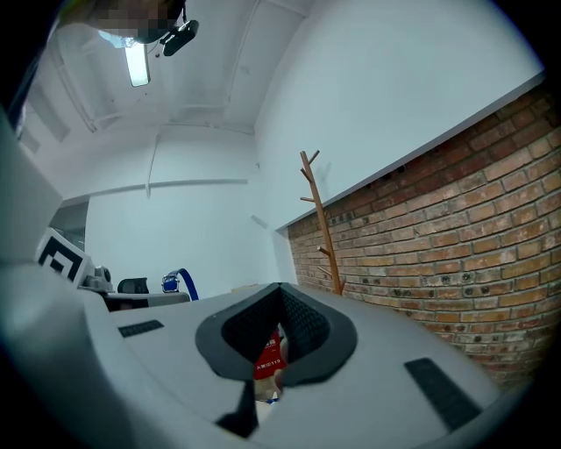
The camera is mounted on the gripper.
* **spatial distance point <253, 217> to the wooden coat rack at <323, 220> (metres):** 1.06
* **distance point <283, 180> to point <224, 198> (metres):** 0.76
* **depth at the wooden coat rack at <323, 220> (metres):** 0.64
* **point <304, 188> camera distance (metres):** 0.92
